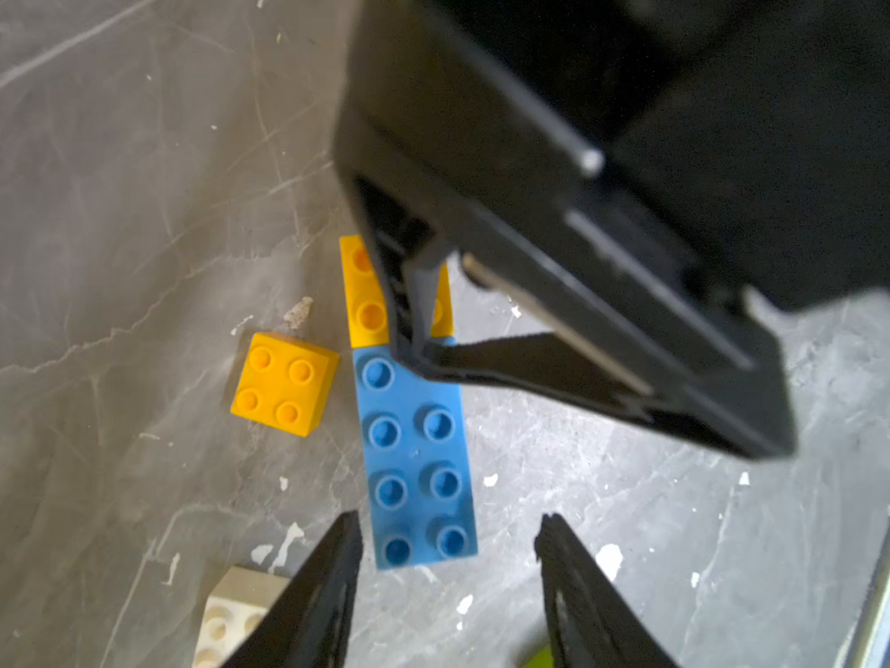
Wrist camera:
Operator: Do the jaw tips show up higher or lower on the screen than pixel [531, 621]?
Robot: Higher
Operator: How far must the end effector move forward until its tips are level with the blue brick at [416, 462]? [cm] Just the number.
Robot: 1.8
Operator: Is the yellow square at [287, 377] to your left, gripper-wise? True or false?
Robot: True
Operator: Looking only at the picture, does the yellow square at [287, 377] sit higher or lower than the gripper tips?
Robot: Higher
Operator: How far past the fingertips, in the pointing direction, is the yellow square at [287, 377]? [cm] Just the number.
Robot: 6.1
